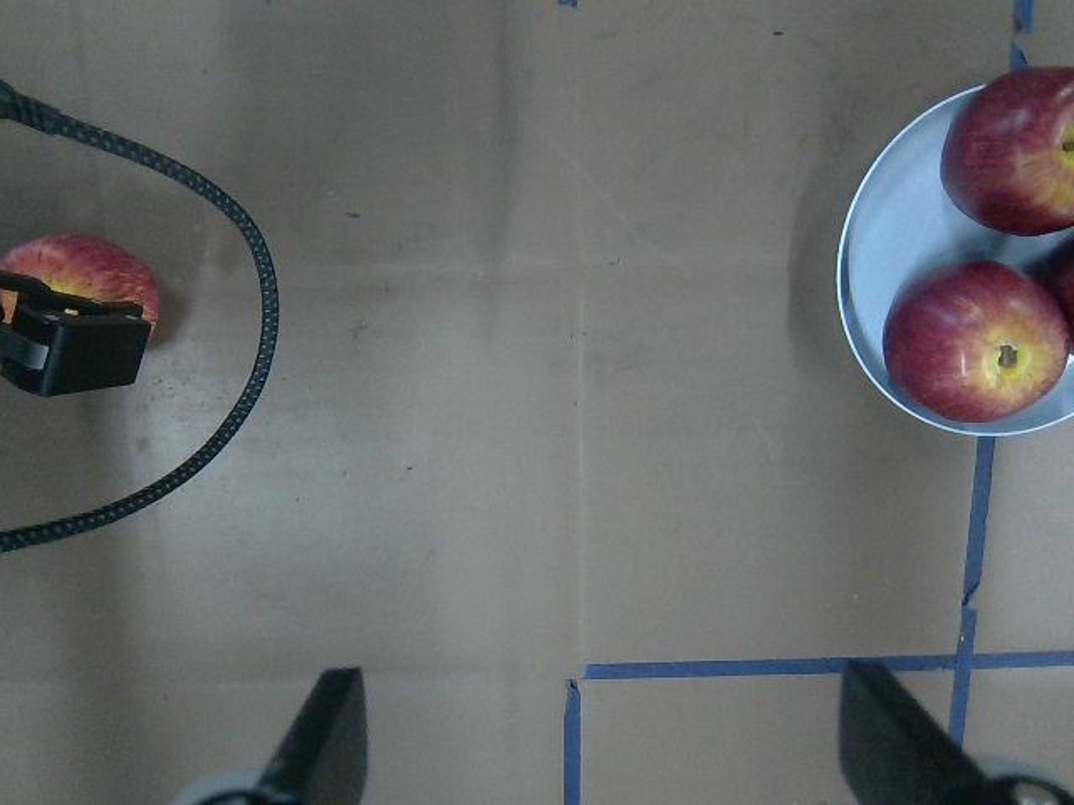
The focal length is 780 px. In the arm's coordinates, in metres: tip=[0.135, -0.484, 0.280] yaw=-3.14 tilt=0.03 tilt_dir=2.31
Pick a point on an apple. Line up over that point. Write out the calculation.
Apple: at (975, 334)
Where the gripper would land: (556, 444)
Gap right in the image ≈ 0.195 m
Gap up in the image ≈ 0.061 m
Image right, in the arm's axes = (cos(yaw), sin(yaw)) = (cos(-3.14), sin(-3.14)) = (-1.000, -0.002)
Image up, in the arm's axes = (-sin(yaw), cos(yaw)) = (0.002, -1.000)
Move = gap right × image right + gap up × image up = 0.195 × (-1.000, -0.002) + 0.061 × (0.002, -1.000) = (-0.195, -0.061) m
New position = tip + move = (0.135, -0.484) + (-0.195, -0.061) = (-0.060, -0.545) m
Distance to move = √((-0.195)² + (-0.061)²) = 0.204 m
Lined up already (within 0.02 m)? 0.204 ≥ 0.02, so no
